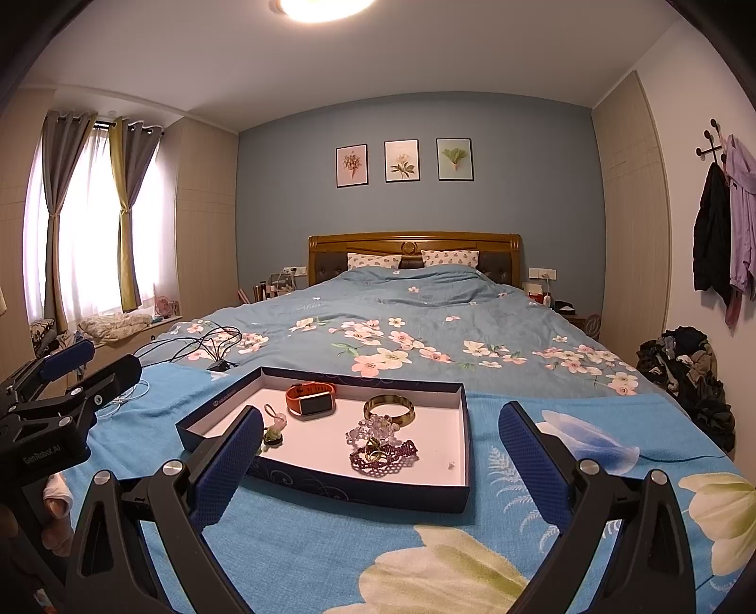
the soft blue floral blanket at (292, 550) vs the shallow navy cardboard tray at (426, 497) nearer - the soft blue floral blanket
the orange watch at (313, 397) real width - 6.3 centimeters
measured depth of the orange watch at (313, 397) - 34.2 centimeters
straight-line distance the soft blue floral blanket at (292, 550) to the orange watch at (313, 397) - 20.2 centimeters
